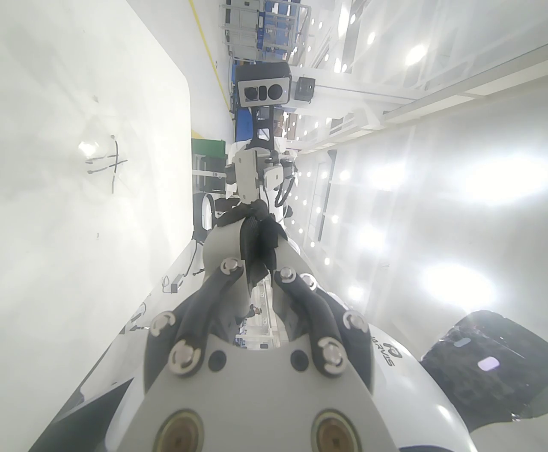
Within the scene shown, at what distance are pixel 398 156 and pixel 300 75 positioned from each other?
2857 millimetres

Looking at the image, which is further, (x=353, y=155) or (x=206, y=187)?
(x=353, y=155)

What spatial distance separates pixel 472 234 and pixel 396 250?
1.178m

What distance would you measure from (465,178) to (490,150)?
459mm

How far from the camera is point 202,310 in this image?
0.073m

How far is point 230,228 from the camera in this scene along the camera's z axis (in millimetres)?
120

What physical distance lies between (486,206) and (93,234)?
4379 mm

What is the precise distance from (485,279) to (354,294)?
2460 millimetres

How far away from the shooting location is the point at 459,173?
3.152 metres

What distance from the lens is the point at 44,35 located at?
214 mm

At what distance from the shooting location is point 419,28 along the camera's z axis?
3.625 m

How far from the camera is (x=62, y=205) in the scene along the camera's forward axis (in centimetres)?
24.8

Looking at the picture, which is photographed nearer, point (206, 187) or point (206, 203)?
point (206, 203)

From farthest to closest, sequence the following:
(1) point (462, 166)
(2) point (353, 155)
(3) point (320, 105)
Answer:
1. (2) point (353, 155)
2. (3) point (320, 105)
3. (1) point (462, 166)

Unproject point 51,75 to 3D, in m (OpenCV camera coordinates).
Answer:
(-0.249, -0.174, 0.224)

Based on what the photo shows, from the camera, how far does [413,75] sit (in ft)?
12.548

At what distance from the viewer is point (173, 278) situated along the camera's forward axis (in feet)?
7.845

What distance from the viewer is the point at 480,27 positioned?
2.960 meters

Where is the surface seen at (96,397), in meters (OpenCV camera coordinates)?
(-0.432, 0.446, 0.493)

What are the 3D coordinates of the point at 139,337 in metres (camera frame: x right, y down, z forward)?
(-1.092, 1.001, 1.687)

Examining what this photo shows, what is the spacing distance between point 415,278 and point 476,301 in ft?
2.715

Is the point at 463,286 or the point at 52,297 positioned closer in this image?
the point at 52,297

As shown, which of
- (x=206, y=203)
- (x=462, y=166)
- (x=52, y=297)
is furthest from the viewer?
(x=462, y=166)
